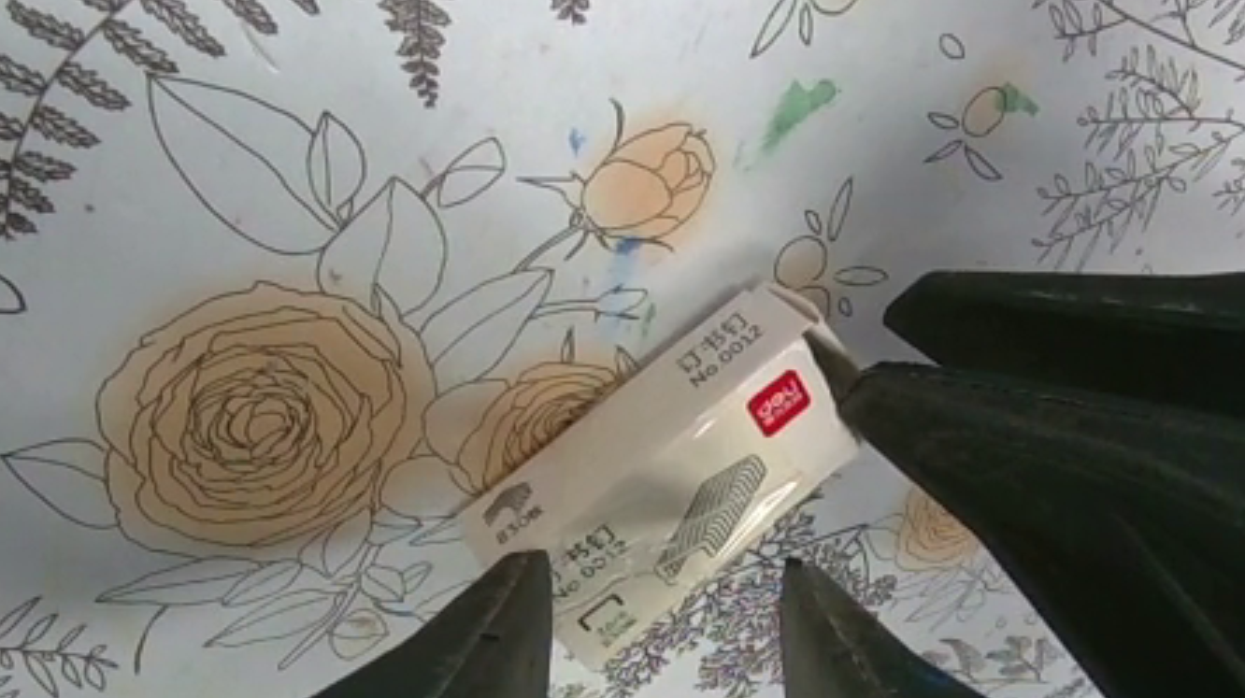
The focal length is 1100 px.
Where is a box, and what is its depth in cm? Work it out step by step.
Location: (649, 494)
Opposite edges: (612, 394), (742, 549)
Apparent span = sqrt((742 - 612)^2 + (549 - 394)^2) = 202 px
Real span ≈ 3.1 cm
Distance from the camera = focal length * real span / apparent span = 1100 * 3.1 / 202 = 16.9 cm
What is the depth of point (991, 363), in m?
0.16
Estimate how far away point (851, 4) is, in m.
0.14
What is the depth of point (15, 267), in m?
0.11
